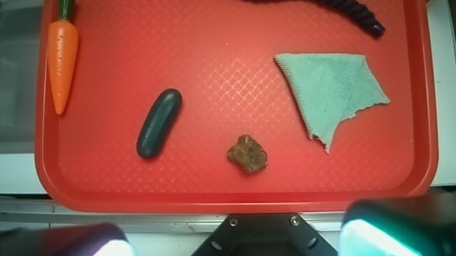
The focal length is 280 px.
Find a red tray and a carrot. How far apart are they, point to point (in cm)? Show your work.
Red tray: pixel (238, 189), depth ≈ 28.3 cm
Carrot: pixel (63, 52), depth ≈ 26.6 cm
Offset in the image plane ≈ 22.2 cm
Depth offset = 28.3 - 26.6 = 1.7 cm
Distance = √(offset in the image plane² + depth offset²) = √(22.2² + 1.7²) = 22.3 cm
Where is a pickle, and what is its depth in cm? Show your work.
Position in the image: (159, 123)
Opposite edges: (142, 158), (175, 89)
Size in pixels = √((175 - 142)² + (158 - 89)²) = 76 px
Real size ≈ 7.4 cm
Distance from the camera = focal length · real size / size in pixels = 280 · 7.4 / 76 = 27.3 cm
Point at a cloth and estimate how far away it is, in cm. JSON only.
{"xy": [333, 93], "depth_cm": 28.7}
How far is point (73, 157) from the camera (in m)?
0.281
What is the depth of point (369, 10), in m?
0.294
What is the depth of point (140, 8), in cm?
29.3
